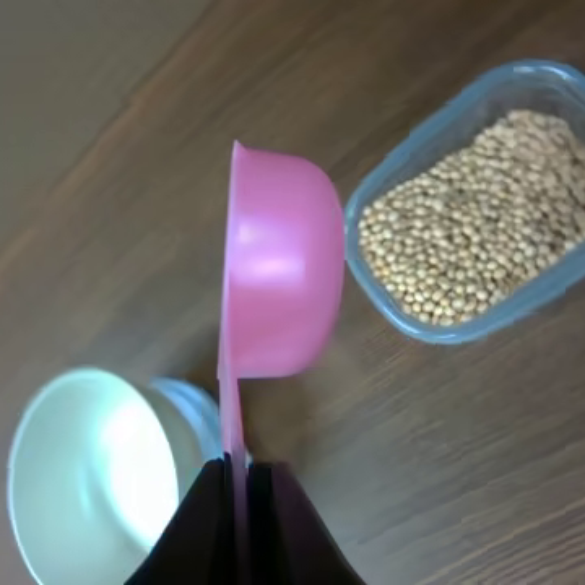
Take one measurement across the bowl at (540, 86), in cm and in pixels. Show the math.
Physical size ≈ 12.4 cm
Opposite edges: (430, 116), (568, 288)
Size in pixels = √((568 - 430)² + (288 - 116)²) = 221 px
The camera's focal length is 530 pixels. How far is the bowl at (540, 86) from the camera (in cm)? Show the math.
Distance = focal length × physical size / size in pixels = 530 × 12.4 / 221 = 29.7 cm
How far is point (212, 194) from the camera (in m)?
0.48
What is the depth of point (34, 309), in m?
0.58
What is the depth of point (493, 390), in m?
0.34
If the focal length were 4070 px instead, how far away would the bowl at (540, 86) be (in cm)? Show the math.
Distance = focal length × physical size / size in pixels = 4070 × 12.4 / 221 = 228.4 cm
